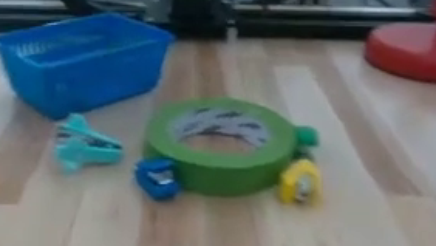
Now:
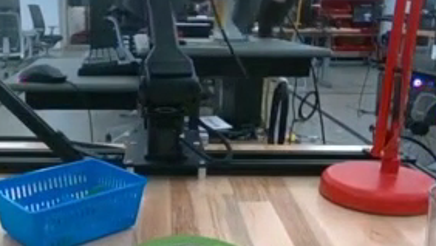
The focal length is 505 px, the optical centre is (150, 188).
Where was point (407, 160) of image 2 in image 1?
out of view
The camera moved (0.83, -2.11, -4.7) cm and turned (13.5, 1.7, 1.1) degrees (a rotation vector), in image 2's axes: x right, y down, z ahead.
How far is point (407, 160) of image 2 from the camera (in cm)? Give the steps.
In image 1: out of view, so can't triangulate
Estimated depth ≈ 75.9 cm
